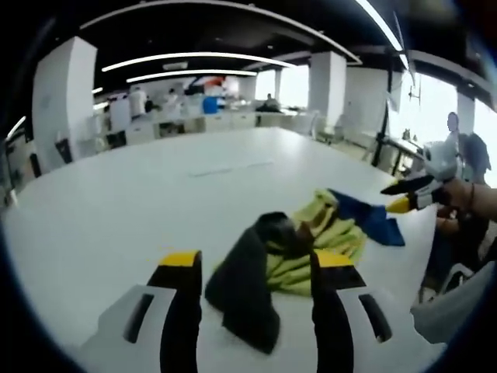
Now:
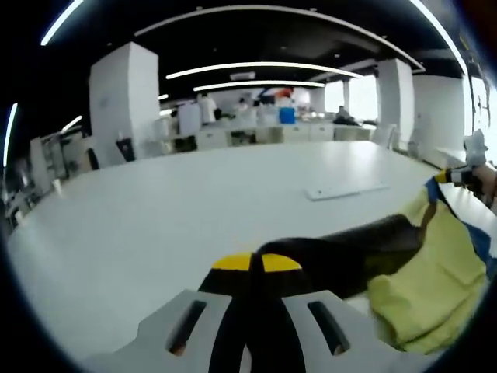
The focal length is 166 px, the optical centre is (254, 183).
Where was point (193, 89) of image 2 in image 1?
[127, 81]
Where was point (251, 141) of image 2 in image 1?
[178, 132]
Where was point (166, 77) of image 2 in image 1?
[102, 69]
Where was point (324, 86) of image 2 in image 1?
[257, 75]
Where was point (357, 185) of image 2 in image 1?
[235, 163]
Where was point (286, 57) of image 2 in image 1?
[220, 48]
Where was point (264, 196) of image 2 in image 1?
[160, 177]
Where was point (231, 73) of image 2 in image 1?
[164, 63]
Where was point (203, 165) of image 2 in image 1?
[125, 159]
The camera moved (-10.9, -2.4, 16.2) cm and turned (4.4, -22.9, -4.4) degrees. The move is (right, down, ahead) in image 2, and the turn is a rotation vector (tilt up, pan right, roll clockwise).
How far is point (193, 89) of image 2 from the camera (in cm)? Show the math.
Match in image 1: (127, 81)
Lens distortion: too large to triangulate
Depth by eye ≈ 501.7 cm
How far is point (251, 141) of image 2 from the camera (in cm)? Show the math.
Match in image 1: (178, 132)
Lens distortion: too large to triangulate
Depth by eye ≈ 437.9 cm
